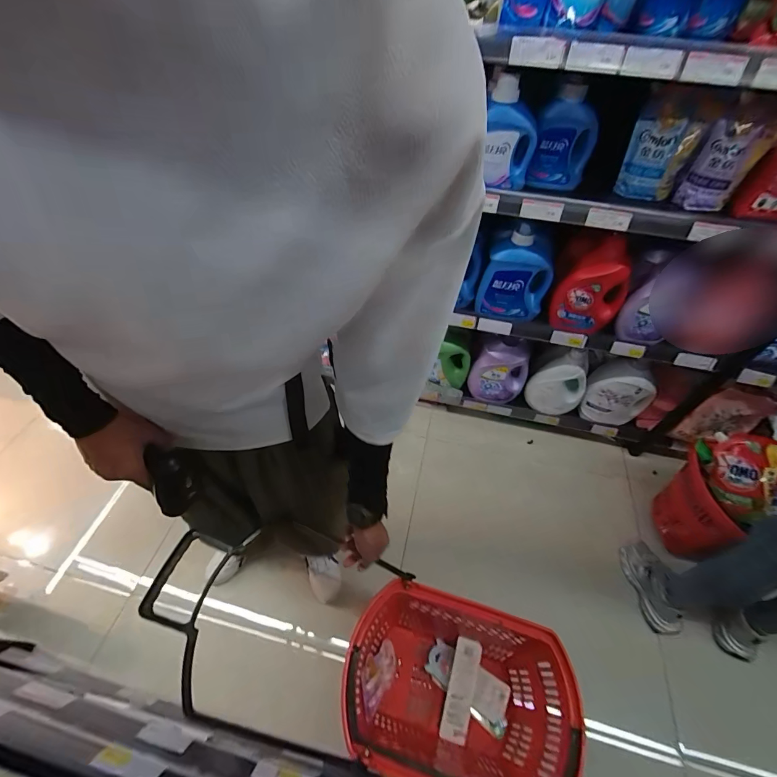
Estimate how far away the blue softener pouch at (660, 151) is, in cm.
83.5
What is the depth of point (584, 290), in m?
0.99
